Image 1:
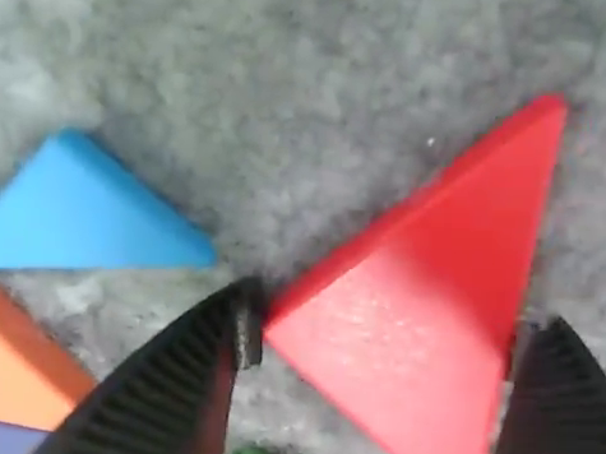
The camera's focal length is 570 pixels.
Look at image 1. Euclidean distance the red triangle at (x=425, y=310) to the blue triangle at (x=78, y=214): 6.4 centimeters
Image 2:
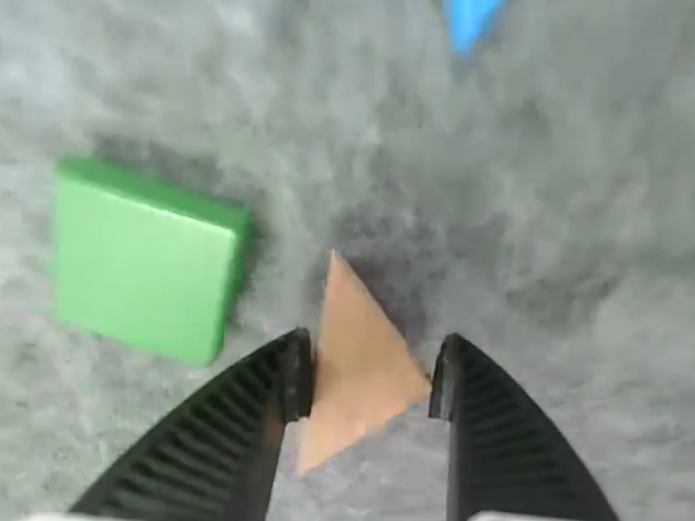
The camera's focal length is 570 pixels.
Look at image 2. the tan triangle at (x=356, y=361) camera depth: 11.8 centimeters
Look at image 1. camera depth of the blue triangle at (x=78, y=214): 10.0 centimeters
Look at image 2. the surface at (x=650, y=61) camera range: 9.7 centimeters
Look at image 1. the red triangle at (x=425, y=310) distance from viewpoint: 10.6 centimeters
